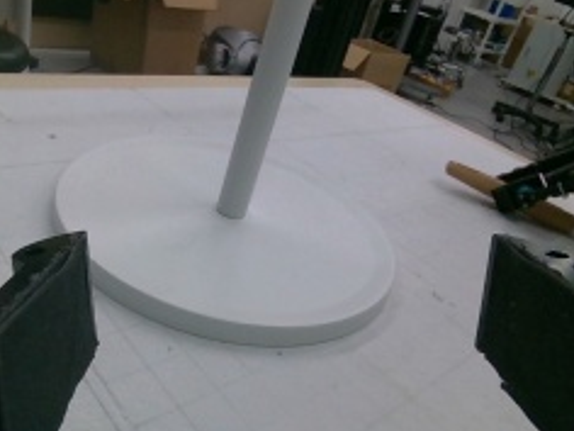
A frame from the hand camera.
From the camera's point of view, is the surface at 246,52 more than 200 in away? no
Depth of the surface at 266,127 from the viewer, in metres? Roughly 0.294 m from the viewpoint.
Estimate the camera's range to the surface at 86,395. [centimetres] Close to 18.9 cm.
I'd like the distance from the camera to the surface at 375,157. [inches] 20.8 in or so.
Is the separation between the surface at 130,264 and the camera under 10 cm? no
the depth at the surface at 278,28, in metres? That's 0.269 m.
